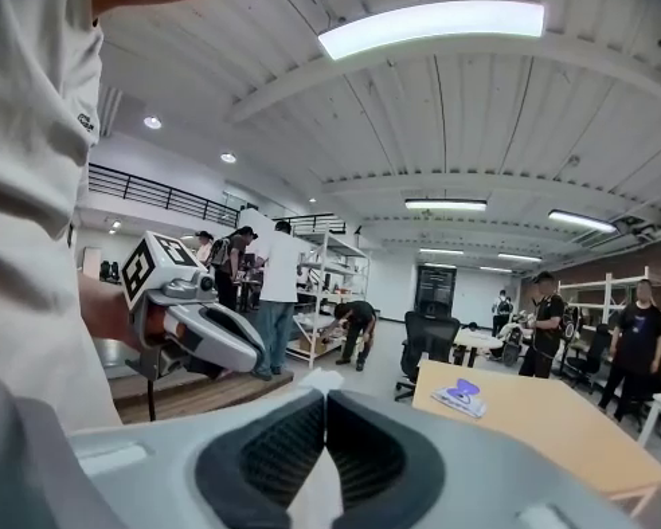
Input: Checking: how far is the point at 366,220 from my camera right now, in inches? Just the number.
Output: 203.5
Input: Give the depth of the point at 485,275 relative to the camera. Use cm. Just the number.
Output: 511.2
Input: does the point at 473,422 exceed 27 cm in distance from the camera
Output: Yep.
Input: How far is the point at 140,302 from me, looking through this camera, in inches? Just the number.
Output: 6.2
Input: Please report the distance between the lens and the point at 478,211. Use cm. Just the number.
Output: 353.7
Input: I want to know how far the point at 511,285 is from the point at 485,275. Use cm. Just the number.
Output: 83.9
